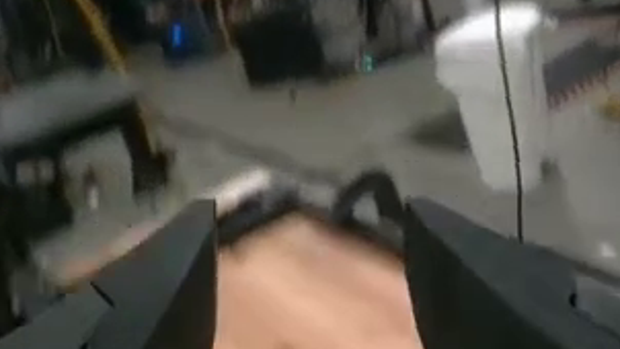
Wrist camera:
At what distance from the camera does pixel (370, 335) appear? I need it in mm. Roughly 575mm from the viewpoint.
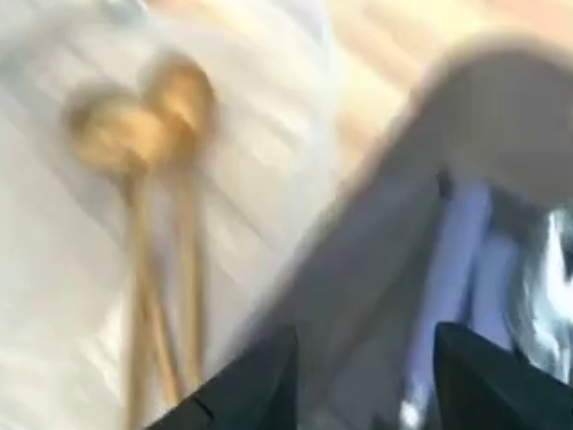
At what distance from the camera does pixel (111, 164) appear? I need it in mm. Roughly 279mm from the viewpoint.
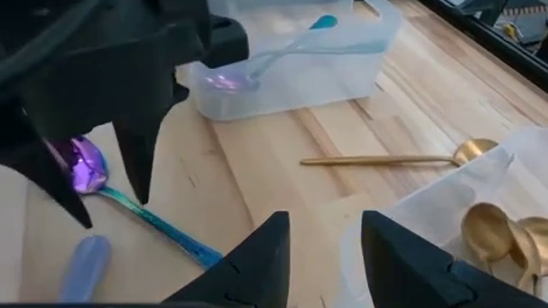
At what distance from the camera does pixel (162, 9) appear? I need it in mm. Roughly 133mm from the viewpoint.
